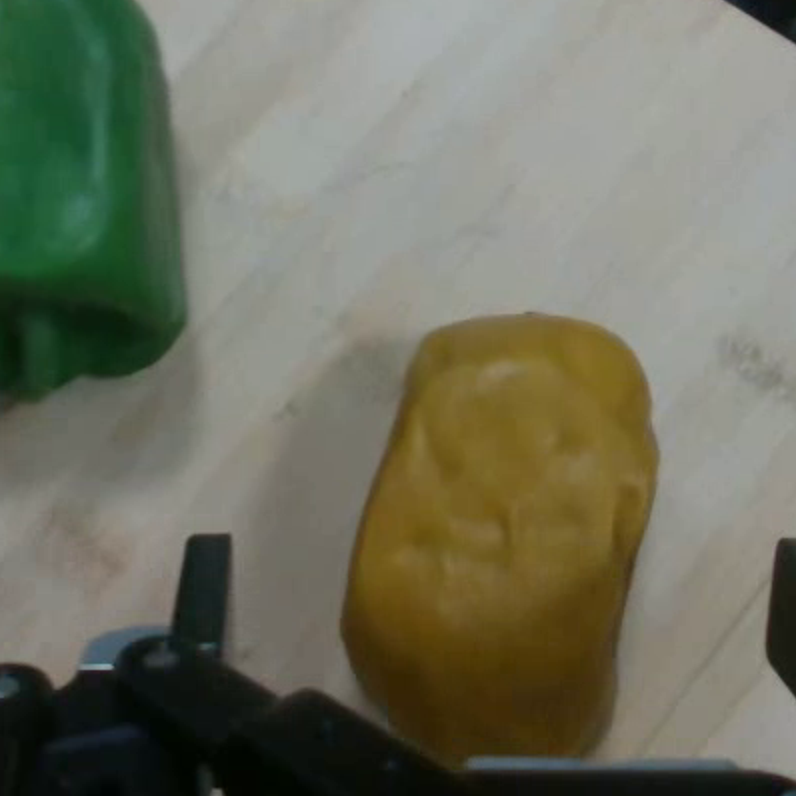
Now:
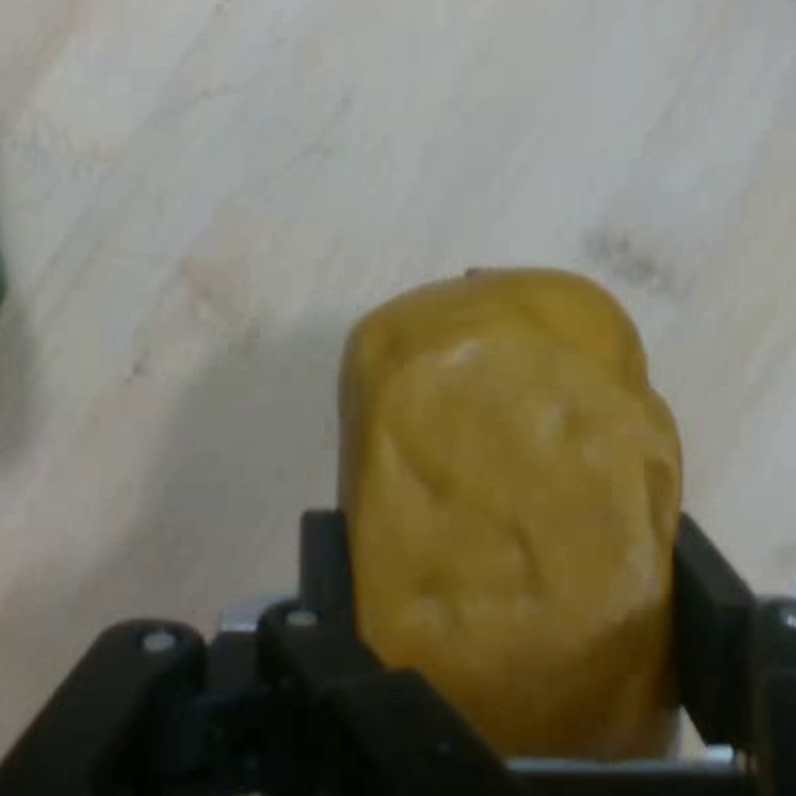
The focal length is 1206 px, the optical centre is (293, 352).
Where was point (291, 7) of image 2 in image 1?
[469, 100]
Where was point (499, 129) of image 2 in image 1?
[649, 232]
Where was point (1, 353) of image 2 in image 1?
[171, 377]
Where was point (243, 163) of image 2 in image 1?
[408, 235]
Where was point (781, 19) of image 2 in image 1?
out of view
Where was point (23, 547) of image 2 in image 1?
[168, 553]
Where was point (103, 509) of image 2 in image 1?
[243, 529]
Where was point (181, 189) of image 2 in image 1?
[349, 251]
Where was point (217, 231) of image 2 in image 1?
[376, 293]
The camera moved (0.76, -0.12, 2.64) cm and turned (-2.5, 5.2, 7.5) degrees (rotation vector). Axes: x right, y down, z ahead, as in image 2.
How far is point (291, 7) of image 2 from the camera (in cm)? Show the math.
Same point in image 1: (469, 100)
Lens distortion: small
With the camera's turn undone = (469, 100) rotated by (2.5, -5.2, -7.5) degrees = (322, 33)
Shift in x = 322 − 291 = 31 px
Pixels from centre = 322 − 293 = 29 px
Depth = (focal length × move right − pixels from centre × move ahead) / shift = (1206 × 0.76 − 29 × 2.64) / 31 = (916.56 − 76.56) / 31 = 840 / 31 = 27.1 cm
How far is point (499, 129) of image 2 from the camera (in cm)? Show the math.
Same point in image 1: (649, 232)
Lens distortion: small
With the camera's turn undone = (649, 232) rotated by (2.5, -5.2, -7.5) degrees = (513, 144)
Shift in y = 144 − 129 = 15 px
Pixels from centre = 144 − 352 = -208 px
Depth = (focal length × move down − pixels from centre × move ahead) / shift = (1206 × (-0.12) − (-208) × 2.64) / 15 = (-144.72 − (-549.12)) / 15 = 404.4 / 15 = 27.0 cm
